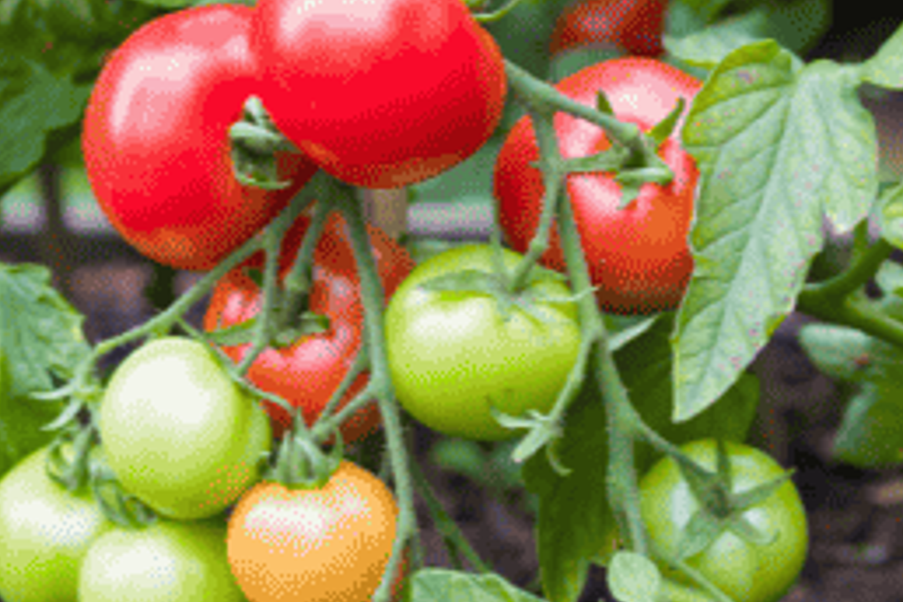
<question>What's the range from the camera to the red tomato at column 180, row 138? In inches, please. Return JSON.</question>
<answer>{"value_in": 30}</answer>
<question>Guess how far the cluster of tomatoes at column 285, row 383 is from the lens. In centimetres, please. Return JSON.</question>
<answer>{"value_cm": 77}</answer>
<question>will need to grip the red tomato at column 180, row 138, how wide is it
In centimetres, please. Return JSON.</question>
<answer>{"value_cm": 6}</answer>
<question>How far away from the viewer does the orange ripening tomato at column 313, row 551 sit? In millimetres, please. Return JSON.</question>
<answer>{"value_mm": 728}</answer>
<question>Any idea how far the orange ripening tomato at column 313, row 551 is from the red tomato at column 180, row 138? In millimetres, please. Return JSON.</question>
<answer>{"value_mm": 110}</answer>
